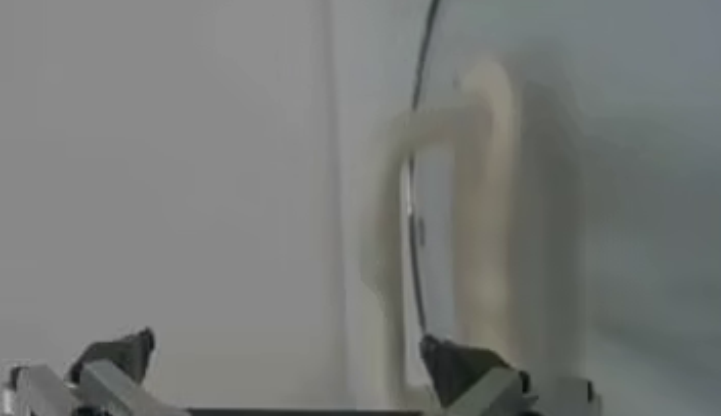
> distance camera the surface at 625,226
Approx. 0.209 m
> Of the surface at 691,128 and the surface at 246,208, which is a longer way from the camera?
The surface at 246,208
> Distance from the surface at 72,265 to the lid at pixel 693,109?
Approx. 0.474 m
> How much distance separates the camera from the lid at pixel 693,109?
Approx. 0.183 m
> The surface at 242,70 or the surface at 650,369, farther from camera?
The surface at 242,70
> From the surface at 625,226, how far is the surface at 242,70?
Approx. 0.390 m
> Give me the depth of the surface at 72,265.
Approx. 0.527 m
